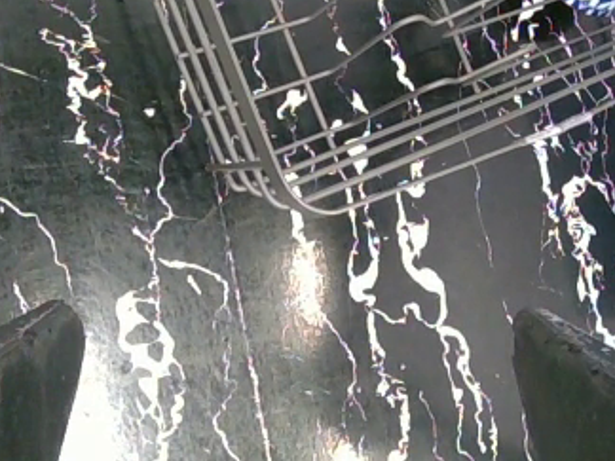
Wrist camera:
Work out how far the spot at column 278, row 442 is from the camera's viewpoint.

Close to 38.5 cm.

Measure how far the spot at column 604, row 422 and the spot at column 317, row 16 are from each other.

About 35.2 cm apart.

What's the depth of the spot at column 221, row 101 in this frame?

I'd estimate 38.6 cm.

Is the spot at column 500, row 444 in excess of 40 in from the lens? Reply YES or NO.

NO

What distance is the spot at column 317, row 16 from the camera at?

42.2 cm from the camera.

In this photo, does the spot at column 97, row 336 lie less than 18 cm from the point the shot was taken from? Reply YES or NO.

NO

